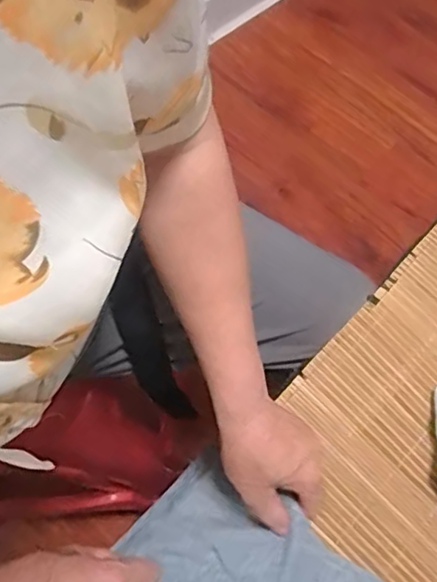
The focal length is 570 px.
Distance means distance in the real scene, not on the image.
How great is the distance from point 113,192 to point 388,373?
350 millimetres

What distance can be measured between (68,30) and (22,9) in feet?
0.053

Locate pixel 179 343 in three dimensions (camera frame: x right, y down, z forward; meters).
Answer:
(-0.029, 0.044, 0.534)

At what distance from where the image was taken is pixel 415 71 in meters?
1.165

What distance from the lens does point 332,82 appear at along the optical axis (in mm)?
1203

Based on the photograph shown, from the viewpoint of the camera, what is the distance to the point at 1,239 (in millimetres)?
266

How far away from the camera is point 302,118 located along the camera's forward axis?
118.4 cm

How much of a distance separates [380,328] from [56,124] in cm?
37.9

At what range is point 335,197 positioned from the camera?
3.568 feet

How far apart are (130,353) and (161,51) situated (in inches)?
12.29

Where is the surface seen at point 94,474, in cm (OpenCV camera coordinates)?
(-12.6, 19.5, 67.9)

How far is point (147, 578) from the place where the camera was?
471 millimetres

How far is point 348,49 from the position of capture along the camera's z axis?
1229 mm

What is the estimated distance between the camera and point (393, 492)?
0.506 metres

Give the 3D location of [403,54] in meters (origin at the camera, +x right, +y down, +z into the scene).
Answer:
(0.423, -0.541, 1.187)

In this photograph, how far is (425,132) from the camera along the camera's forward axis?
111.3cm
